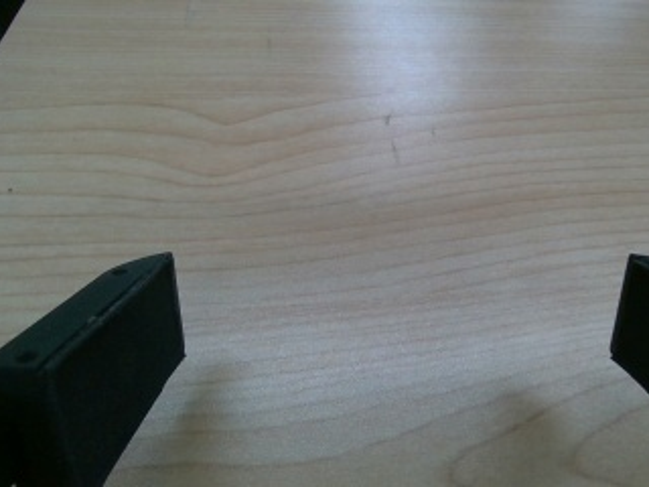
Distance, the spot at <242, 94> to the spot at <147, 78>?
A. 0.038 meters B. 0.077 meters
A
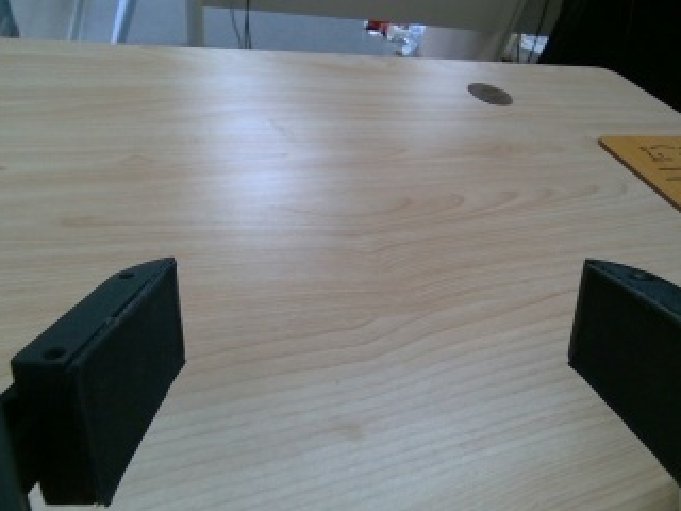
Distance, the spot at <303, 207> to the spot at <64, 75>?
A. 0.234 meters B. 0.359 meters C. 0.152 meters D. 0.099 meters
A
